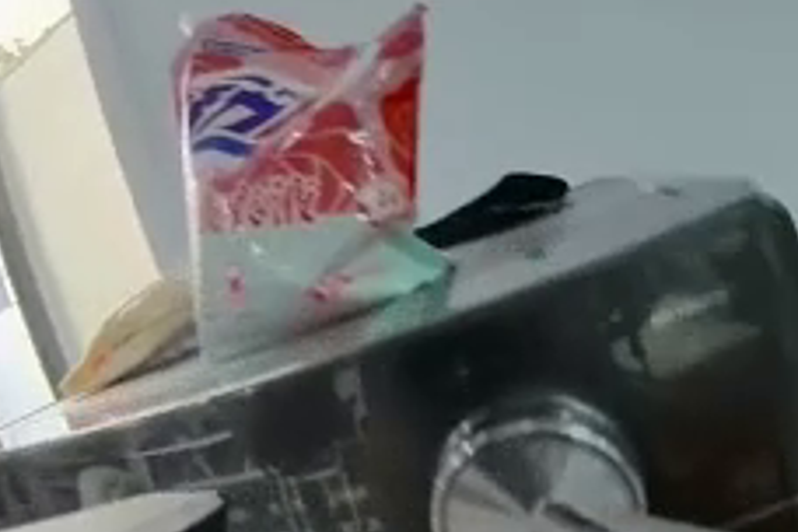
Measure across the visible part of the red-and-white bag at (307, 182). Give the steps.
Physical size ≈ 13.9 cm
Opposite edges: (187, 189), (418, 176)
Size in pixels = √((418 − 187)² + (189 − 176)²) = 231 px
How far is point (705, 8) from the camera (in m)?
0.759
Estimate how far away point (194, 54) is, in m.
0.367
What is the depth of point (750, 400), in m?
0.145
